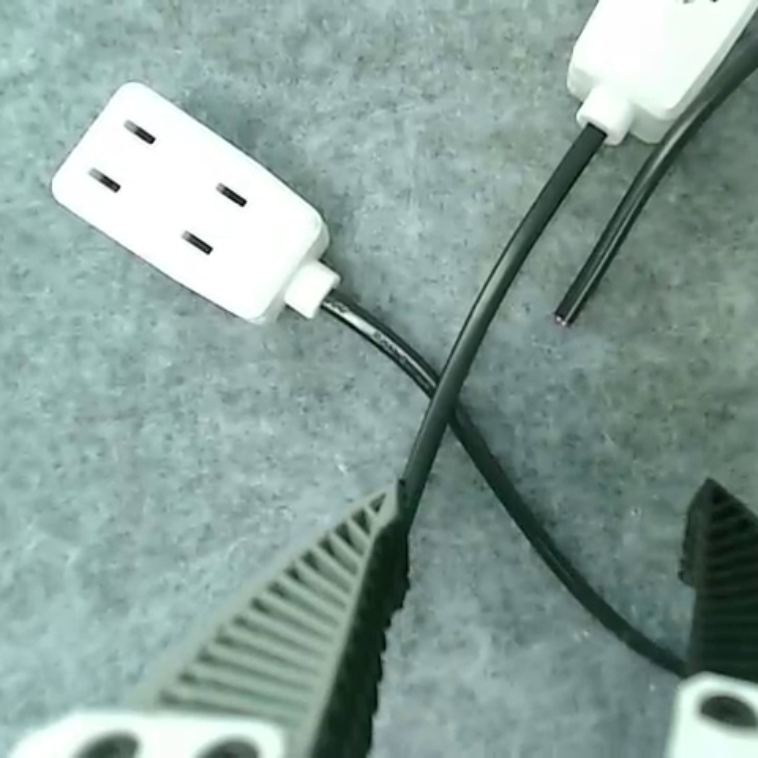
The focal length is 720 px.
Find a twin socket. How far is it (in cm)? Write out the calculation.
Pixel: (190, 196)
Endpoints: (164, 274), (247, 155)
Size in the image = sqrt((247 - 164)^2 + (274 - 155)^2) = 145 px
Physical size ≈ 2.5 cm
Depth = focal length * physical size / size in the image = 720 * 2.5 / 145 = 12.4 cm
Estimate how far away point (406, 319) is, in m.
0.137
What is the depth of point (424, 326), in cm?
13.7
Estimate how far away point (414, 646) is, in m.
0.133
